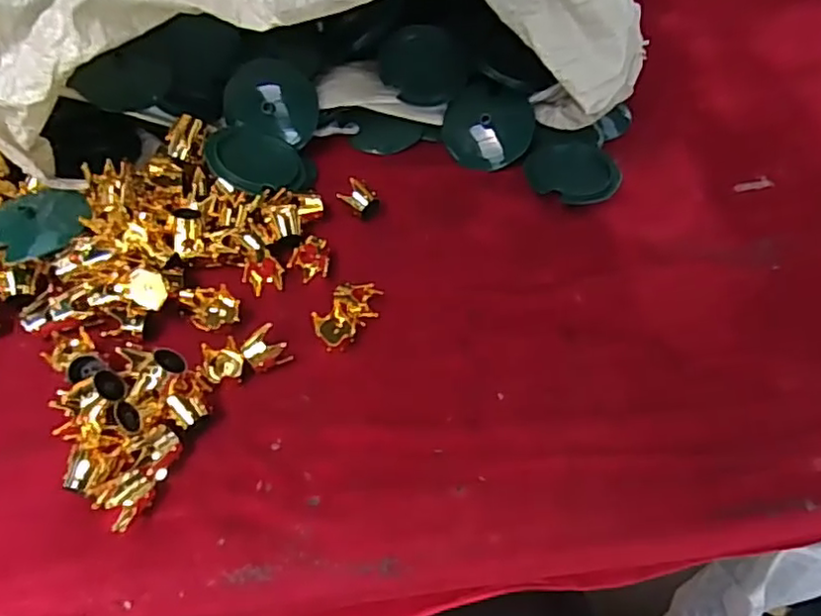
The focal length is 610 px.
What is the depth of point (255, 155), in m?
0.468
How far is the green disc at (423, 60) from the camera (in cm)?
52.5
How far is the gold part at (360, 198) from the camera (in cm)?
47.1
